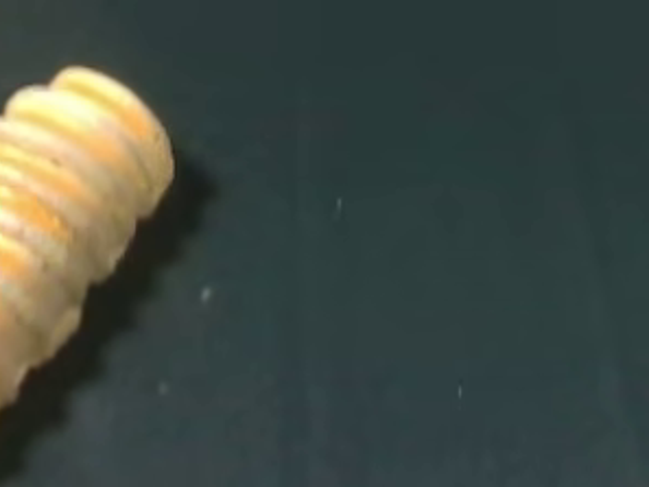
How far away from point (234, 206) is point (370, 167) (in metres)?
0.051

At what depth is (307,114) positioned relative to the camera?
1.602 feet

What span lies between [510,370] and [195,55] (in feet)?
0.591

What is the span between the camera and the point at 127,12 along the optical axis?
1.718 ft

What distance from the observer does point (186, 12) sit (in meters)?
0.523

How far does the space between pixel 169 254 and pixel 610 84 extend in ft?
0.586

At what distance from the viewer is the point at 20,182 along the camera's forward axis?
42.0cm

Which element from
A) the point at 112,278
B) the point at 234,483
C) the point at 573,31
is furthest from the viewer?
the point at 573,31

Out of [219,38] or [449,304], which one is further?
[219,38]

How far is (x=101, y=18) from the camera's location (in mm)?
521

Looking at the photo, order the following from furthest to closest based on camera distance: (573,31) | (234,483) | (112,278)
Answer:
1. (573,31)
2. (112,278)
3. (234,483)

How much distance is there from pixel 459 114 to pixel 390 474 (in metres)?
0.149

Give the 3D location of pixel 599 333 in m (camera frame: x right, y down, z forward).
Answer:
(0.090, 0.029, 0.427)

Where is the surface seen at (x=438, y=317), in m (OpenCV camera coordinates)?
(0.037, 0.024, 0.432)

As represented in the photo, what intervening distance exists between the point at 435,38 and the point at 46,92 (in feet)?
0.504

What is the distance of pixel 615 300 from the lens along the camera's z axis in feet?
1.425

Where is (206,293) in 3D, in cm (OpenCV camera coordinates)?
(-3.9, 1.6, 44.1)

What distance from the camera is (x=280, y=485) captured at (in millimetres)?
399

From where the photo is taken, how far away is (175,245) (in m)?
0.453

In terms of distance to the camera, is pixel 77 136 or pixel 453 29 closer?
pixel 77 136

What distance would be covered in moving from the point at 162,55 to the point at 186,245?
93 millimetres

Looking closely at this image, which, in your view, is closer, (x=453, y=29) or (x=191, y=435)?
(x=191, y=435)

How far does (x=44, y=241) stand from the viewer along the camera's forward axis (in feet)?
1.355
